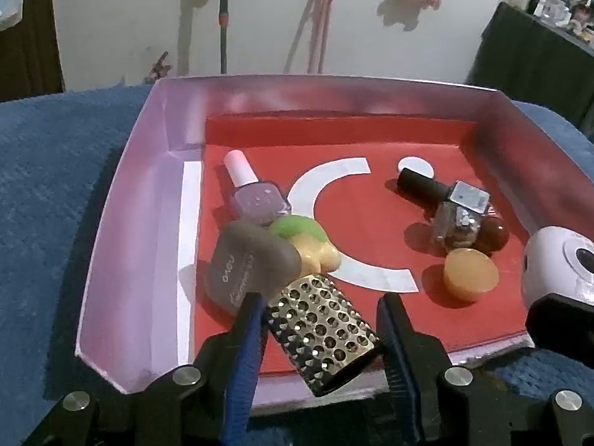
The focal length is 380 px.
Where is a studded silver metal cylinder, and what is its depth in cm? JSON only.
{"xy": [323, 334], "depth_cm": 10.3}
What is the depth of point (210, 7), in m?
1.212
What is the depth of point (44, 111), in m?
0.332
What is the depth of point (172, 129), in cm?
28.8
